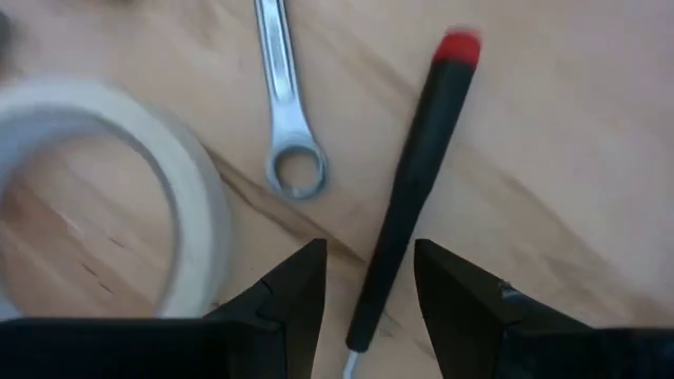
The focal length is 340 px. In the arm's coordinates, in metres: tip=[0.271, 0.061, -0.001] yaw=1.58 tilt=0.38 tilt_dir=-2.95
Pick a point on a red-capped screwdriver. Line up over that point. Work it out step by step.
Red-capped screwdriver: pixel (457, 54)
Spot straight below the gripper: (371, 246)
Gap right in the image ≈ 0.028 m
Gap up in the image ≈ 0.062 m
Image right, in the arm's axes = (cos(yaw), sin(yaw)) = (cos(1.58), sin(1.58)) = (-0.009, 1.000)
Image up, in the arm's axes = (-sin(yaw), cos(yaw)) = (-1.000, -0.009)
Move = gap right × image right + gap up × image up = 0.028 × (-0.009, 1.000) + 0.062 × (-1.000, -0.009) = (-0.062, 0.027) m
Goal = tip + move = (0.271, 0.061) + (-0.062, 0.027) = (0.209, 0.088) m
Distance to move = √((-0.062)² + 0.027²) = 0.068 m
Lined up to begin with (within 0.02 m)? 0.068 ≥ 0.02, so no
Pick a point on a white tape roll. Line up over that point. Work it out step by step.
White tape roll: pixel (53, 110)
Spot straight below the gripper: (371, 246)
Gap right in the image ≈ -0.102 m
Gap up in the image ≈ 0.044 m
Image right, in the arm's axes = (cos(yaw), sin(yaw)) = (cos(1.58), sin(1.58)) = (-0.009, 1.000)
Image up, in the arm's axes = (-sin(yaw), cos(yaw)) = (-1.000, -0.009)
Move = gap right × image right + gap up × image up = -0.102 × (-0.009, 1.000) + 0.044 × (-1.000, -0.009) = (-0.043, -0.102) m
Goal = tip + move = (0.271, 0.061) + (-0.043, -0.102) = (0.228, -0.041) m
Distance to move = √((-0.043)² + (-0.102)²) = 0.111 m
Lined up to begin with (within 0.02 m)? 0.111 ≥ 0.02, so no
